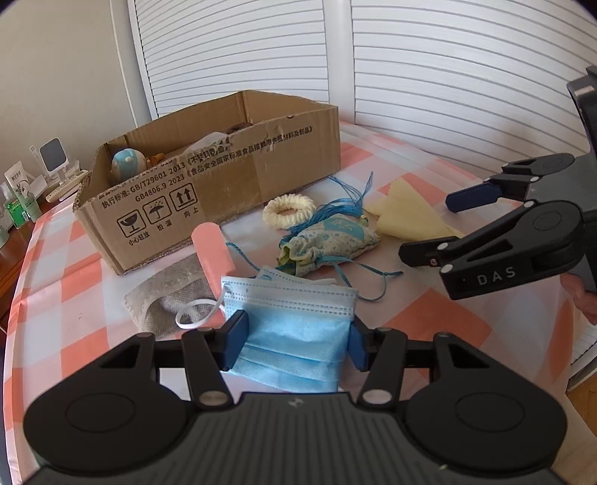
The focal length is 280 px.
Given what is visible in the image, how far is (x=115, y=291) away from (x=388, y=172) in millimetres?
303

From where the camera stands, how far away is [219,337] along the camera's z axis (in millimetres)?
103

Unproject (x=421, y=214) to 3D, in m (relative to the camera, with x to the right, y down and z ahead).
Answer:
(0.100, -0.029, 0.204)

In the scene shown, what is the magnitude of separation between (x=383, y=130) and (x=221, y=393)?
0.491 m

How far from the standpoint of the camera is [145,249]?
0.215 metres

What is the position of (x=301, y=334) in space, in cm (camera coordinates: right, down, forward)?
(0.2, 4.1, 13.2)

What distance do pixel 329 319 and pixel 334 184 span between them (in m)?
0.188

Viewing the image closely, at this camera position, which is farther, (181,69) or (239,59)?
(181,69)

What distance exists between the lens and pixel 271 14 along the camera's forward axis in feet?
1.383

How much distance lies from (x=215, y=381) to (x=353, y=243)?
147mm

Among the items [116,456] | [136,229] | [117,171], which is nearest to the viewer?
[116,456]

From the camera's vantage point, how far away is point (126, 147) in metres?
0.349

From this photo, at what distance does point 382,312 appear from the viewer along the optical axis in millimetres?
169

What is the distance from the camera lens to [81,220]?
0.166m

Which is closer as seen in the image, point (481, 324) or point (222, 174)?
point (481, 324)

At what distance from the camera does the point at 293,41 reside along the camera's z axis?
0.447 m

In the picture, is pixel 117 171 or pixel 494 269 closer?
pixel 494 269

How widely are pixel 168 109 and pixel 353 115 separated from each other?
677 millimetres

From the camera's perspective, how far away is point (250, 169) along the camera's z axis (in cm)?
23.2

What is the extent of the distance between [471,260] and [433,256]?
1.51 inches

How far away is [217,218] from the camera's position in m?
0.241

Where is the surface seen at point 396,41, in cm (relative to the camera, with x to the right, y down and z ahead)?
(15.9, -33.0, 32.6)

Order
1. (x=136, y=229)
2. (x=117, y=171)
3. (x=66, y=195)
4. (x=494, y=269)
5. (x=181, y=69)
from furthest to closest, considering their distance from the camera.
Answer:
1. (x=181, y=69)
2. (x=66, y=195)
3. (x=117, y=171)
4. (x=136, y=229)
5. (x=494, y=269)
